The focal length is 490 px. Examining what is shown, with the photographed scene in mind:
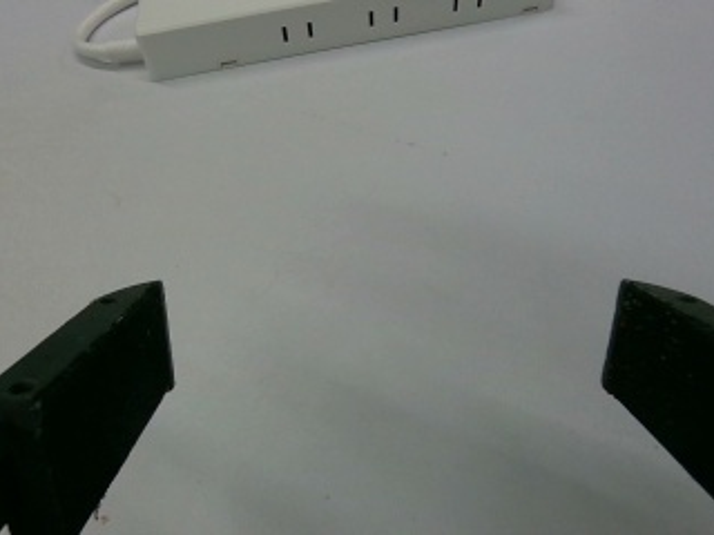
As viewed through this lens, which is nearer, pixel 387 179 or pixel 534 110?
pixel 387 179

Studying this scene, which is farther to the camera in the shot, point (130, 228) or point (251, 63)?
point (251, 63)

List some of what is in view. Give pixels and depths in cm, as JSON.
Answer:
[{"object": "power strip", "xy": [317, 27], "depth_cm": 23.9}]

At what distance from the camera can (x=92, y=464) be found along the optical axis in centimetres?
6.7

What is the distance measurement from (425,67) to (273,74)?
0.074 meters

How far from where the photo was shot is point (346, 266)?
0.160 metres

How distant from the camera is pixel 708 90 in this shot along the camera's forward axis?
0.679ft

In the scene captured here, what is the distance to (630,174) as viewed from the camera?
178 mm

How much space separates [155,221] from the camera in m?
0.178

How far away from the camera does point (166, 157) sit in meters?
0.202

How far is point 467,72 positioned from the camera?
0.227 metres

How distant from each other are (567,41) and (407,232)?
149 mm

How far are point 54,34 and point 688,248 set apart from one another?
0.341 meters

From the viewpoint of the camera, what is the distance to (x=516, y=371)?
133 mm

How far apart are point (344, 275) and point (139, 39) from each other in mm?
162

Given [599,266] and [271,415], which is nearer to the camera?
[271,415]

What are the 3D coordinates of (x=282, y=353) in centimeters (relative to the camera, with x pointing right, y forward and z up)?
(-2.2, 14.1, -2.5)

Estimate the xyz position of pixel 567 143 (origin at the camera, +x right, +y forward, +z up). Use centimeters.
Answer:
(8.2, 19.0, 4.8)
